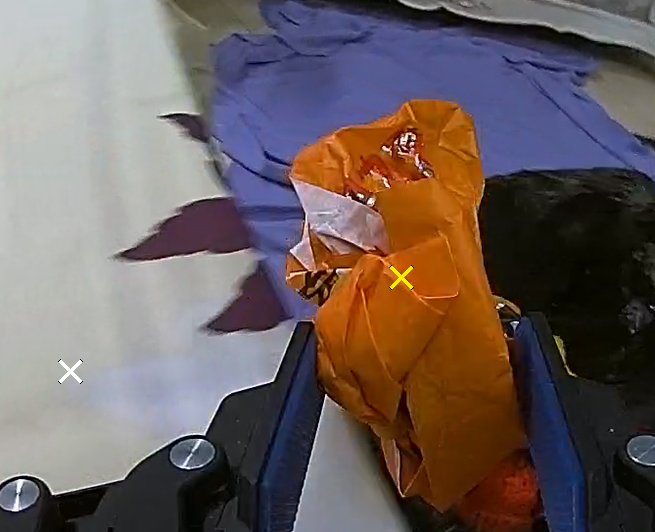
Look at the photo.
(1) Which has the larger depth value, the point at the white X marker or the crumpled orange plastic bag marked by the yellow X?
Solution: the point at the white X marker
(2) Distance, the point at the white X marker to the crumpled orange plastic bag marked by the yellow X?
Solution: 11.8 cm
